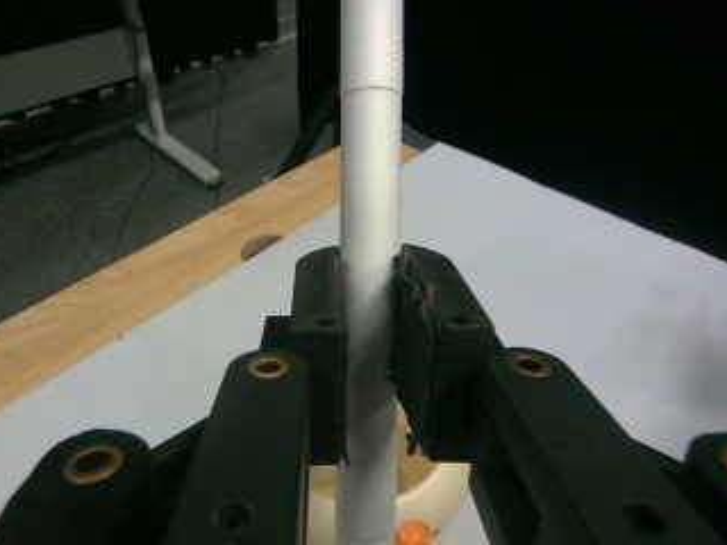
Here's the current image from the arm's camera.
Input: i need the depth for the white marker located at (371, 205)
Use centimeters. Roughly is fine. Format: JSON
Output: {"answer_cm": 9}
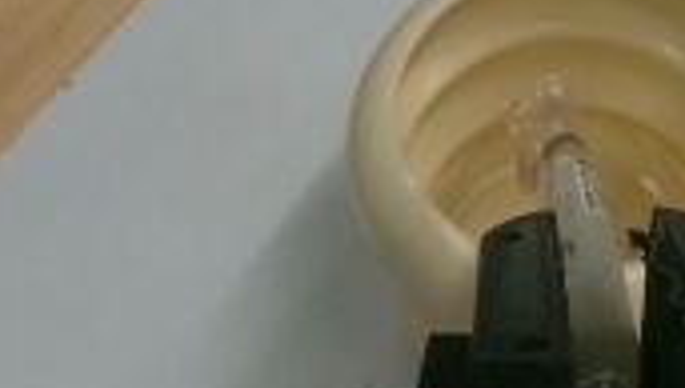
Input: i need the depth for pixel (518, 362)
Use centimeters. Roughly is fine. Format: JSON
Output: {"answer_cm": 7}
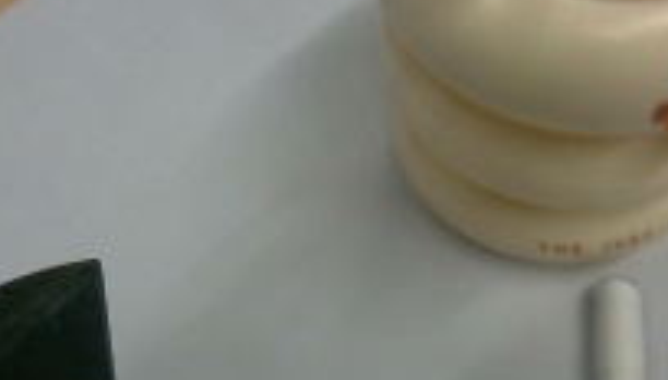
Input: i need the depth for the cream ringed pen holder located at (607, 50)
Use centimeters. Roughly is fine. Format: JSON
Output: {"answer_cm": 13}
